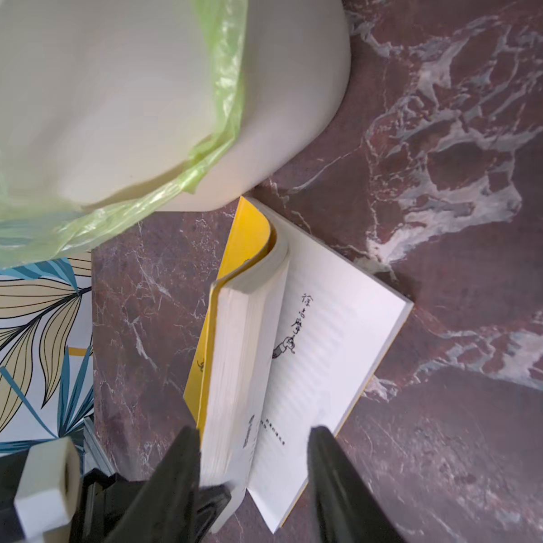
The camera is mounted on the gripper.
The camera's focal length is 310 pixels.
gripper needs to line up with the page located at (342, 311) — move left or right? Right.
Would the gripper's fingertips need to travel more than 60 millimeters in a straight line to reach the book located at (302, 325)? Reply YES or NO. YES.
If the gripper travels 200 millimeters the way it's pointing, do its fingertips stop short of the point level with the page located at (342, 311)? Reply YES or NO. NO.
